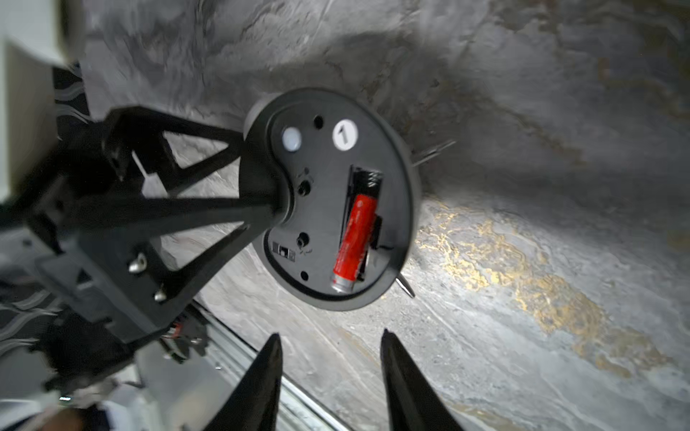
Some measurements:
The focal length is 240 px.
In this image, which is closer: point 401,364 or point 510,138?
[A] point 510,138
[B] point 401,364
B

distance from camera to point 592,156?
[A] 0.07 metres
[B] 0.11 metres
B

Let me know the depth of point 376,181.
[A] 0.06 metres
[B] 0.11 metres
B

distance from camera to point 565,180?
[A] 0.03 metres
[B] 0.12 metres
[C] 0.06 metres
B

